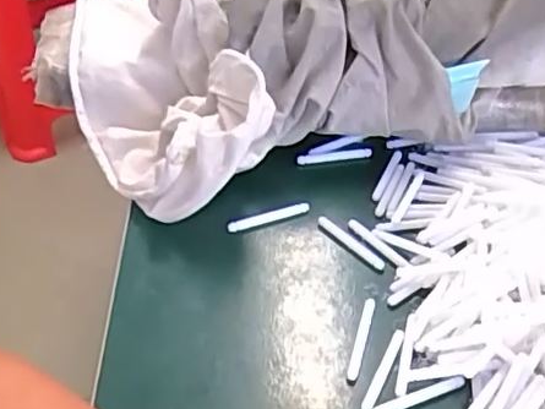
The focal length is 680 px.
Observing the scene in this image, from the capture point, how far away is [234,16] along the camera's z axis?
488mm

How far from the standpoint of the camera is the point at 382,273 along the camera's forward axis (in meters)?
0.440

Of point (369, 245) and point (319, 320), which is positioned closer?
point (319, 320)

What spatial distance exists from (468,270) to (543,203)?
0.078 meters

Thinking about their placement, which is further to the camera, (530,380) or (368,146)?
(368,146)

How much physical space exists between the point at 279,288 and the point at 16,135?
51.77 inches

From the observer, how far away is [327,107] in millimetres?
478

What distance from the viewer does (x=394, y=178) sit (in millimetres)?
507

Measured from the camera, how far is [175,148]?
1.444ft

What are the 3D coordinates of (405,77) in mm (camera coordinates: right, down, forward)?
(96, -90, 483)

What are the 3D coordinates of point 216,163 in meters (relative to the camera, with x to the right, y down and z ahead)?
(-0.034, -0.025, 0.428)

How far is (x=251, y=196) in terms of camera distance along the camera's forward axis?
490mm

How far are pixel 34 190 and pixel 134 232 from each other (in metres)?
1.243

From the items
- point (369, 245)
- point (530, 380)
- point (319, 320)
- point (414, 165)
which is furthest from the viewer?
point (414, 165)

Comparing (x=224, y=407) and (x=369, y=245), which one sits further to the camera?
(x=369, y=245)

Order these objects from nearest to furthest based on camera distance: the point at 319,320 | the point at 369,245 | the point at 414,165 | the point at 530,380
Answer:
1. the point at 530,380
2. the point at 319,320
3. the point at 369,245
4. the point at 414,165

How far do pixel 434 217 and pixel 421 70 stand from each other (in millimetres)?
107

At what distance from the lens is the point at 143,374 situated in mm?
387

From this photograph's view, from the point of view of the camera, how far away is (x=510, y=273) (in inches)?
16.22

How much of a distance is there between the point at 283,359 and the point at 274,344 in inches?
0.49

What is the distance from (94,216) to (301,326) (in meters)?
1.269

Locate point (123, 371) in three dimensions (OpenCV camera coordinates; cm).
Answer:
(-8.3, 9.5, 39.0)

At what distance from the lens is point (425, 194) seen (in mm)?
495
